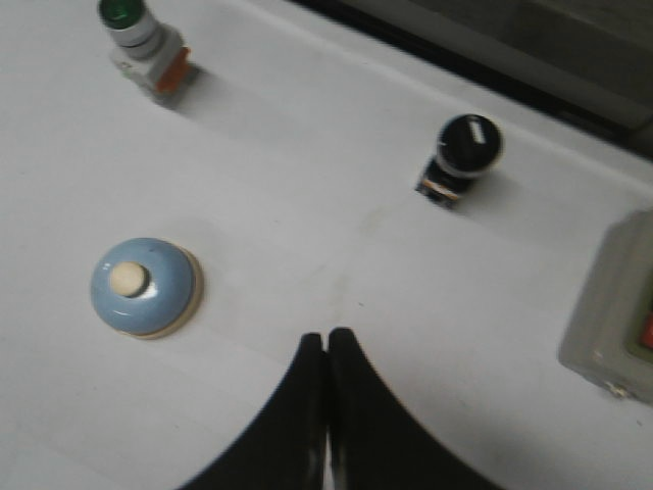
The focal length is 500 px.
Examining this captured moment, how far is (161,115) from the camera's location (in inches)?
13.82

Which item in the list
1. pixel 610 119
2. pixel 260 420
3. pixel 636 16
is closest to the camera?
pixel 260 420

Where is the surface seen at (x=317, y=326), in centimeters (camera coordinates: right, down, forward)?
(-0.3, 5.9, 31.7)

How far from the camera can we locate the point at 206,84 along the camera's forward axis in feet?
1.167

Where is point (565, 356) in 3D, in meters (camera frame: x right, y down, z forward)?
(0.143, 0.073, 0.298)

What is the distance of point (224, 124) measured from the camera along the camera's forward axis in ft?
1.144

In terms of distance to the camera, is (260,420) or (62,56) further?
(62,56)

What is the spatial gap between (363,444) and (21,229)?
33.1 centimetres

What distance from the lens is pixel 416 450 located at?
68mm

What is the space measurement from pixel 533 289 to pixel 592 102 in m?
0.129

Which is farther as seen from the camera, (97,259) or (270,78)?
(270,78)

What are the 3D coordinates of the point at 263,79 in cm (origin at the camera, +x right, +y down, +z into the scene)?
(-4.2, -10.9, 35.7)

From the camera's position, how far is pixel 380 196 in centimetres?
33.6

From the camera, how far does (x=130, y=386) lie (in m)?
0.307

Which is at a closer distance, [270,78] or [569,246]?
[569,246]

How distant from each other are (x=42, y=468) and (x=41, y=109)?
0.232m

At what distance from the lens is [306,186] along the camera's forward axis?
13.30 inches

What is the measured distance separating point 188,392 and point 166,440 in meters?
0.029

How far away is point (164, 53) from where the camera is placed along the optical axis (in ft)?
1.015

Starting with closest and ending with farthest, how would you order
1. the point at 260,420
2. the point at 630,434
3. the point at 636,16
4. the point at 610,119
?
1. the point at 260,420
2. the point at 636,16
3. the point at 630,434
4. the point at 610,119

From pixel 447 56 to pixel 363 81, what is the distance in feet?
0.199

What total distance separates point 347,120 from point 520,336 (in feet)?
0.593

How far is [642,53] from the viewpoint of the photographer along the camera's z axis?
25.7cm
